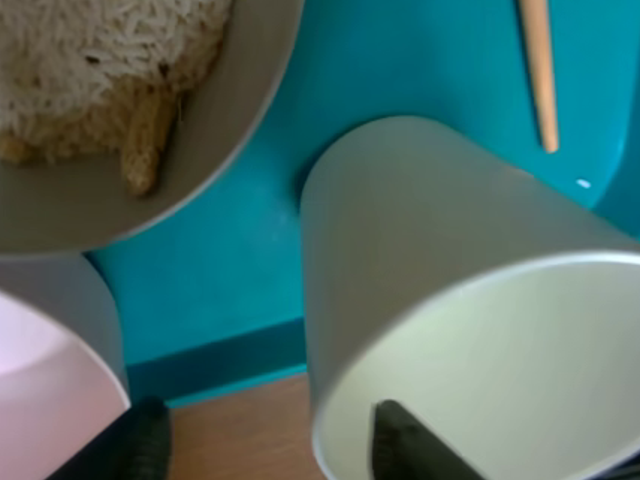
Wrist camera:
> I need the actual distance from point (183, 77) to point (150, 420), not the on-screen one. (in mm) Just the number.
75
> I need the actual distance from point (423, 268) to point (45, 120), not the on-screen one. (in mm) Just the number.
94
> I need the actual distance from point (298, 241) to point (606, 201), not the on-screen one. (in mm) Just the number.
106
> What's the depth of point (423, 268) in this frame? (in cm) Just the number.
8.2
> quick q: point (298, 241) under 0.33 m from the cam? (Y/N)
Y
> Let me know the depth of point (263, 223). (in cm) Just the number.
16.1
